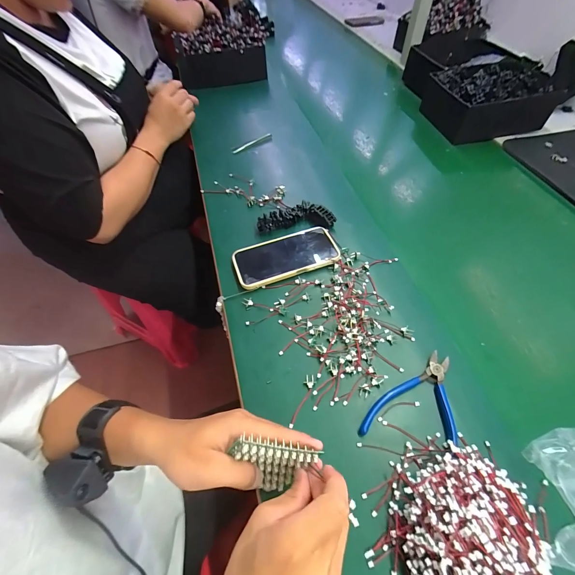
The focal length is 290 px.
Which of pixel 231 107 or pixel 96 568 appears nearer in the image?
pixel 96 568

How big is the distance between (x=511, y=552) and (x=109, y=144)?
2.574 feet

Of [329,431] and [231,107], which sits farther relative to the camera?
[231,107]

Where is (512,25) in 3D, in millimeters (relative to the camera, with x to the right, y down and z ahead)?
(810, -942, 1057)

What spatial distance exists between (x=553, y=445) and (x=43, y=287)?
7.818 ft

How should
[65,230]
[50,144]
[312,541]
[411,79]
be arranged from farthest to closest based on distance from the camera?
1. [411,79]
2. [65,230]
3. [50,144]
4. [312,541]

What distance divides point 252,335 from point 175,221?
0.37m

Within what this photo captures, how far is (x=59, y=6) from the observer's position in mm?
560

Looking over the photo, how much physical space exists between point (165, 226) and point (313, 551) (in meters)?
0.61

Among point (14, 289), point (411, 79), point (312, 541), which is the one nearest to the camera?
point (312, 541)

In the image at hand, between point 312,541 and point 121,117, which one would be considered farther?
point 121,117

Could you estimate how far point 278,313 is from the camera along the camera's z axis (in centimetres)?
43.9

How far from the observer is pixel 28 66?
454 mm

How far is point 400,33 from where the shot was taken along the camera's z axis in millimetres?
1089

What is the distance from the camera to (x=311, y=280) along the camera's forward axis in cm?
47.1

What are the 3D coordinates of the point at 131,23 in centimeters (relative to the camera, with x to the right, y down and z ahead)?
(-53.6, -90.7, 101.2)

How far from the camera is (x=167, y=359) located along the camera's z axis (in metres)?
1.16

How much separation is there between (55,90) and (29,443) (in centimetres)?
53.3

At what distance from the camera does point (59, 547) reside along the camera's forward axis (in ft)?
0.79

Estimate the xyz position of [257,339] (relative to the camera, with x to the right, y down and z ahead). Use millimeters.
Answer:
(-42, 75, 418)

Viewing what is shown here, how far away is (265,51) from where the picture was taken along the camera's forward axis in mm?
889

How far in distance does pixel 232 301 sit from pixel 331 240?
19.8cm

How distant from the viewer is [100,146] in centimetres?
55.6
